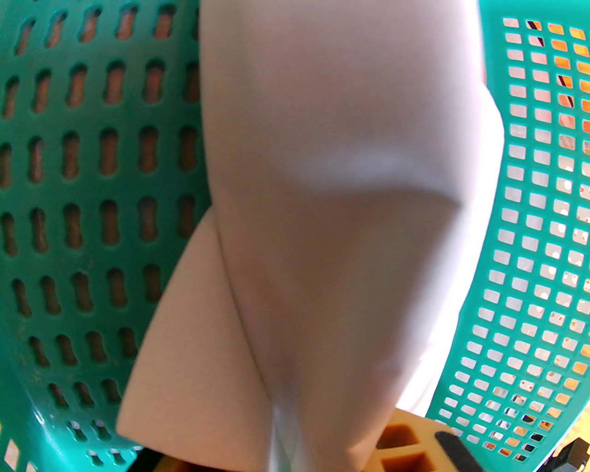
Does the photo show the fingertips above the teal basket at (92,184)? No.
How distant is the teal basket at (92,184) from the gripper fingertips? 3.1 in in a straight line.
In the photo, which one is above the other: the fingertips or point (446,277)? Point (446,277) appears above the fingertips in the photo.
